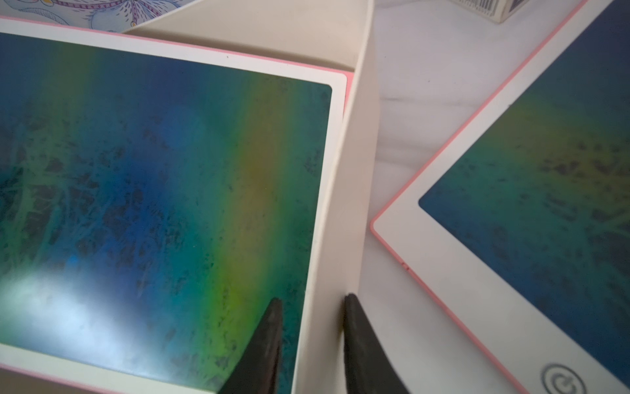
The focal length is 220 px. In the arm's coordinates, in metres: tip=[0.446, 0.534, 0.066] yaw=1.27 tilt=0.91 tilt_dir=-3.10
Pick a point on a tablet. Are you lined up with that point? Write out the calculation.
Tablet: pixel (506, 226)
Spot straight below the gripper: (336, 306)
Gap right in the picture ≈ 0.089 m
Gap up in the picture ≈ 0.037 m
Picture right, in the arm's axes = (cos(yaw), sin(yaw)) = (cos(1.27), sin(1.27)) = (0.296, 0.955)
Picture up, in the arm's axes = (-sin(yaw), cos(yaw)) = (-0.955, 0.296)
Move = gap right × picture right + gap up × picture up = 0.089 × (0.296, 0.955) + 0.037 × (-0.955, 0.296) = (-0.009, 0.096) m
Target = tip + move = (0.446, 0.534) + (-0.009, 0.096) = (0.437, 0.630) m
Length of the move = √((-0.009)² + 0.096²) = 0.096 m
Lined up (within 0.02 m)? 0.096 ≥ 0.02, so no
